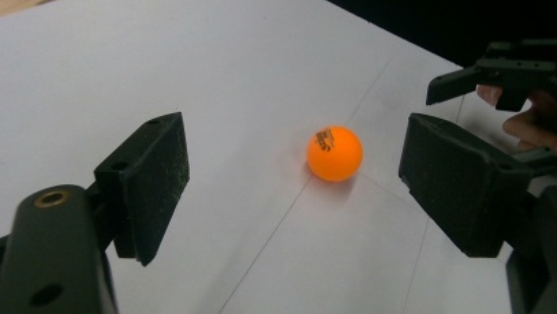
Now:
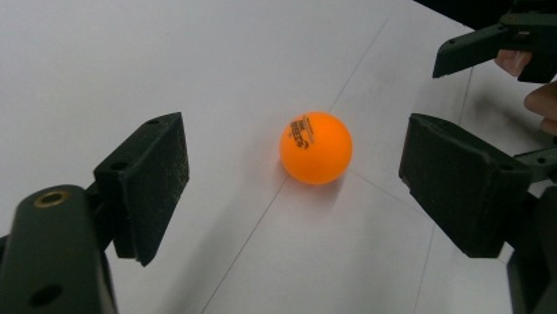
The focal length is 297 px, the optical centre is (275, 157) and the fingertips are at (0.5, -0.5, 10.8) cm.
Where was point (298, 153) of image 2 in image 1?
[321, 155]
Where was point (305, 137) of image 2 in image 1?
[327, 142]
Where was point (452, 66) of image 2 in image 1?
[441, 96]
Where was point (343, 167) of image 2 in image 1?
[355, 168]
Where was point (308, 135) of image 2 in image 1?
[330, 141]
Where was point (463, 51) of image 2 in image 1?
[448, 85]
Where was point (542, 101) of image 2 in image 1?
[516, 126]
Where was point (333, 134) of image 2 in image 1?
[349, 142]
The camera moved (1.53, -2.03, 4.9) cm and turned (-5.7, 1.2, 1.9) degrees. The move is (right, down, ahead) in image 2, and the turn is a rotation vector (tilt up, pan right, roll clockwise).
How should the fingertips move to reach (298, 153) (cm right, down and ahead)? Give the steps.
Same point in image 1: (321, 155)
Lens distortion: small
Without the rotation = (321, 155) rotated by (5.7, -1.2, -1.9) degrees = (314, 124)
Shift in y = 124 - 153 = -29 px
Pixels from centre = 124 - 157 = -33 px
Depth = (focal length * move down - pixels from centre * move ahead) / shift = (297 * (-2.03) - (-33) * 4.9) / (-29) = (-602.91 - (-161.7)) / (-29) = -441.21 / (-29) = 15.2 cm
Right of the camera = (x - centre x) * depth / focal length = (298 - 275) * 15.2 / 297 = 1.2 cm
Down from the camera = (y - centre y) * depth / focal length = (153 - 157) * 15.2 / 297 = -0.2 cm
From the fingertips = (right, down, depth) - fingertips = (1.2, -0.2, 15.2) - (0.5, -0.5, 10.8) = (0.7, 0.3, 4.4) cm
Would closing now pinch that exact spot? no
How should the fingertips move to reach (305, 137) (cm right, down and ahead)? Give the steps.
Same point in image 1: (327, 142)
Lens distortion: small
Without the rotation = (327, 142) rotated by (5.7, -1.2, -1.9) degrees = (320, 111)
Shift in y = 111 - 137 = -26 px
Pixels from centre = 111 - 157 = -46 px
Depth = (focal length * move down - pixels from centre * move ahead) / shift = (297 * (-2.03) - (-46) * 4.9) / (-26) = (-602.91 - (-225.4)) / (-26) = -377.51 / (-26) = 14.5 cm
Right of the camera = (x - centre x) * depth / focal length = (305 - 275) * 14.5 / 297 = 1.5 cm
Down from the camera = (y - centre y) * depth / focal length = (137 - 157) * 14.5 / 297 = -1.0 cm
From the fingertips = (right, down, depth) - fingertips = (1.5, -1.0, 14.5) - (0.5, -0.5, 10.8) = (1.0, -0.5, 3.7) cm
Would closing now pinch that exact spot? no
